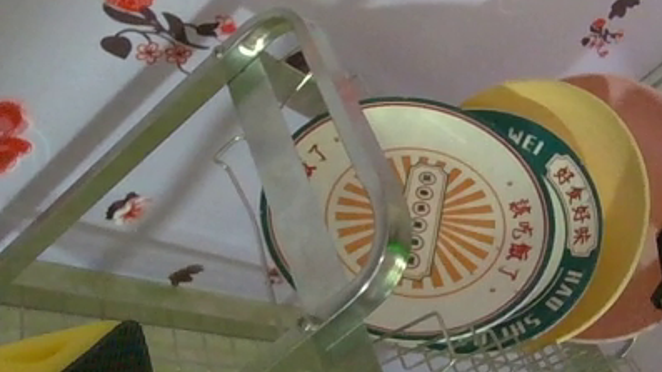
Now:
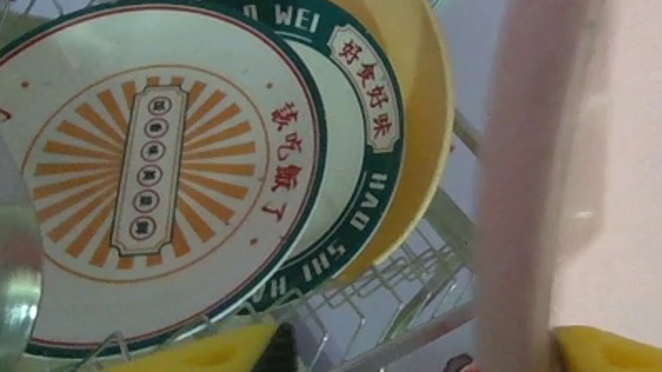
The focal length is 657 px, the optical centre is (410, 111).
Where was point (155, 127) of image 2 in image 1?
[424, 192]
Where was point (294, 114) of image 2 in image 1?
[527, 208]
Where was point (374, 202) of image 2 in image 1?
[568, 292]
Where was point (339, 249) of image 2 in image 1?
[534, 321]
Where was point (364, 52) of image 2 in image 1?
[575, 178]
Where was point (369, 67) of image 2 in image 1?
[577, 190]
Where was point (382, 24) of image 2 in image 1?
[590, 160]
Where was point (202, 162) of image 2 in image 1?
[456, 226]
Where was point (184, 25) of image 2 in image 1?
[452, 126]
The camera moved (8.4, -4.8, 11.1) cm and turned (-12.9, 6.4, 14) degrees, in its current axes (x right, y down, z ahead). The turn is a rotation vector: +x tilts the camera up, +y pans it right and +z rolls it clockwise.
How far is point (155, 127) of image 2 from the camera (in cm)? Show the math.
In image 1: (424, 192)
Lens distortion: small
Corrected for the turn = (424, 192) rotated by (12.9, -6.4, -14) degrees = (352, 48)
Shift in x = 352 − 155 = 197 px
Pixels from centre = 352 − 410 = -58 px
Depth = (focal length × move right − pixels from centre × move ahead) / shift = (657 × 8.4 − (-58) × 11.1) / 197 = (5518.8 − (-643.8)) / 197 = 6162.6 / 197 = 31.3 cm
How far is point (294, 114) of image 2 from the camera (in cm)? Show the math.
In image 1: (527, 208)
Lens distortion: small
Corrected for the turn = (527, 208) rotated by (12.9, -6.4, -14) degrees = (454, 39)
Shift in x = 454 − 294 = 160 px
Pixels from centre = 454 − 410 = 44 px
Depth = (focal length × move right − pixels from centre × move ahead) / shift = (657 × 8.4 − 44 × 11.1) / 160 = (5518.8 − 488.4) / 160 = 5030.4 / 160 = 31.4 cm
